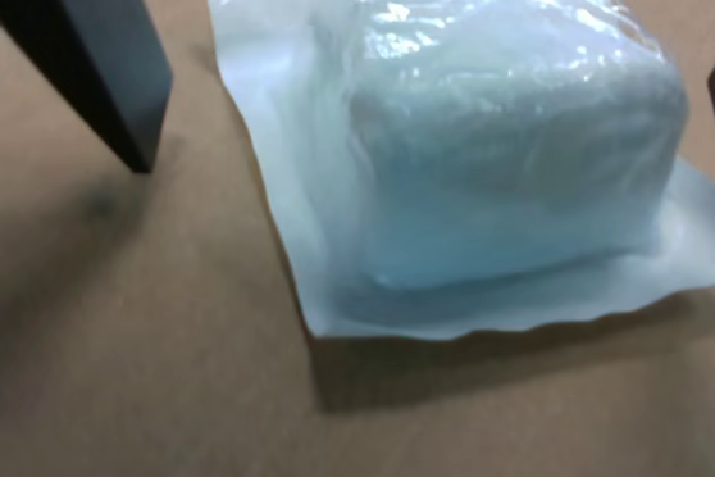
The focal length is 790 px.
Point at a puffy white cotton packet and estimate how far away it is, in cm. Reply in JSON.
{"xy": [463, 112], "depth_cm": 9.9}
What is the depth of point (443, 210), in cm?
10.2
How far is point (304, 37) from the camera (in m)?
0.136
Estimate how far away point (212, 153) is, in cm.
12.8
